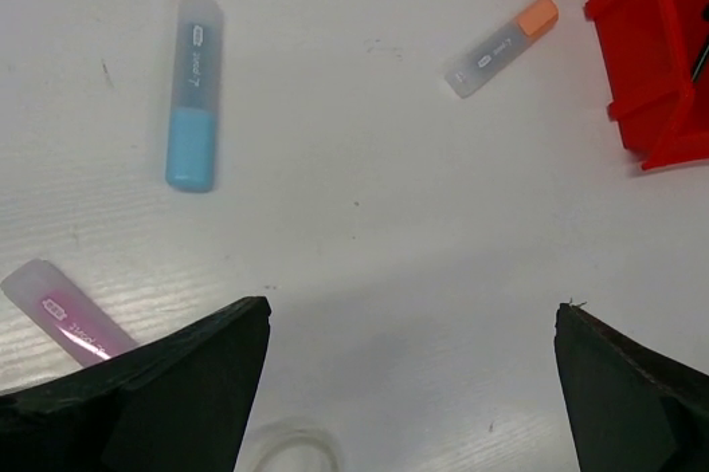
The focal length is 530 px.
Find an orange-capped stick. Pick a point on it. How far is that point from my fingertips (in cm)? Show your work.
Where the fingertips would meet: at (408, 313), depth ≈ 14.9 cm
Orange-capped stick: at (502, 46), depth ≈ 39.5 cm
Forward = object depth - fingertip depth = 39.5 - 14.9 = 24.6 cm
Right of the fingertips ≈ 6.1 cm
Down from the fingertips ≈ -17.3 cm
Distance = sqrt(forward^2 + right^2 + down^2) = sqrt(24.6^2 + 6.1^2 + (-17.3)^2) = 30.7 cm
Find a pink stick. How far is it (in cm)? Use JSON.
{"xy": [67, 313], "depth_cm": 26.7}
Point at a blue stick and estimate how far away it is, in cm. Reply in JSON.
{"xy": [191, 90], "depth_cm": 30.2}
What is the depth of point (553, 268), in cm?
40.2
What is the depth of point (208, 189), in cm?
31.0
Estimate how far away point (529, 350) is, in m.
0.38
